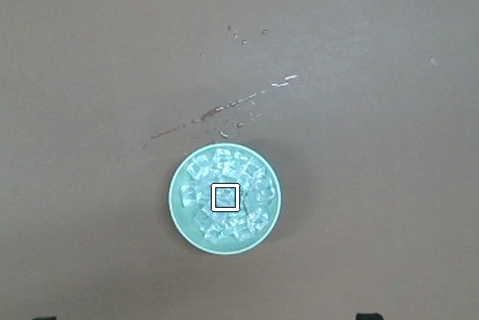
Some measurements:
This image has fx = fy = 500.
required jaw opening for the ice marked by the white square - 114 mm
